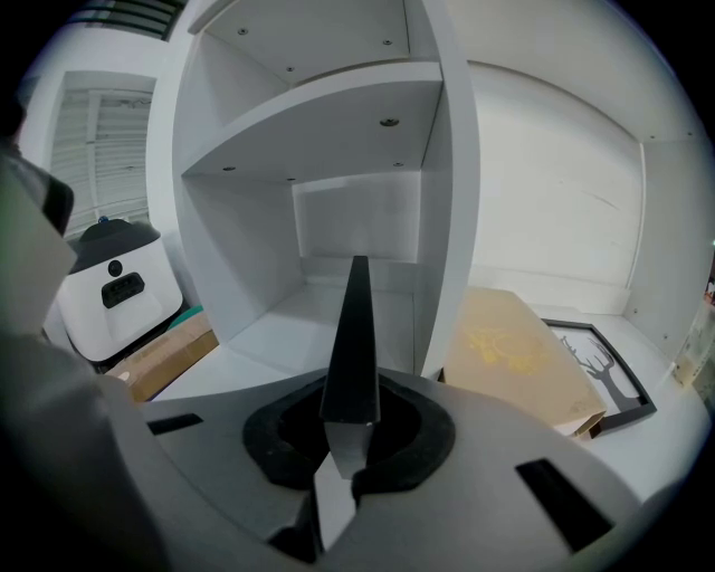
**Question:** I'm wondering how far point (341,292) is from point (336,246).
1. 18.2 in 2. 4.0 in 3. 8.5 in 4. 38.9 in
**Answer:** 2

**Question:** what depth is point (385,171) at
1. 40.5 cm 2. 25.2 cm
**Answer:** 2

